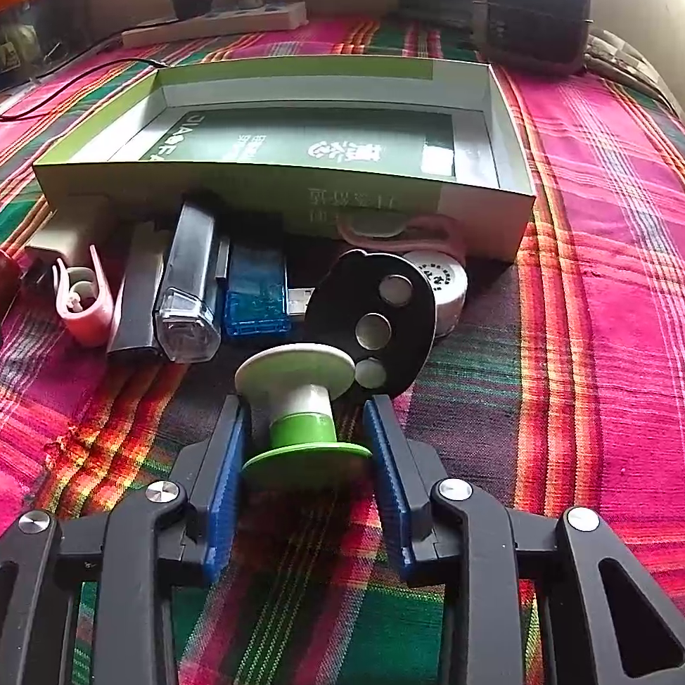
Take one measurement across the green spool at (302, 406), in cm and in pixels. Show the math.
True span ≈ 3.7 cm
Opposite edges: (297, 343), (309, 488)
Span in the image = √((309 − 297)² + (488 − 343)²) = 145 px
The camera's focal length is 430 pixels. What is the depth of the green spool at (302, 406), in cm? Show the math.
Depth = focal length × true span / span in the image = 430 × 3.7 / 145 = 11.0 cm
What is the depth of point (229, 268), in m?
0.154
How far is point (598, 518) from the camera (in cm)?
6.1
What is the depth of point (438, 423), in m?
0.125
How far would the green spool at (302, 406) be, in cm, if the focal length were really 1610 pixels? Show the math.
Depth = focal length × true span / span in the image = 1610 × 3.7 / 145 = 41.1 cm
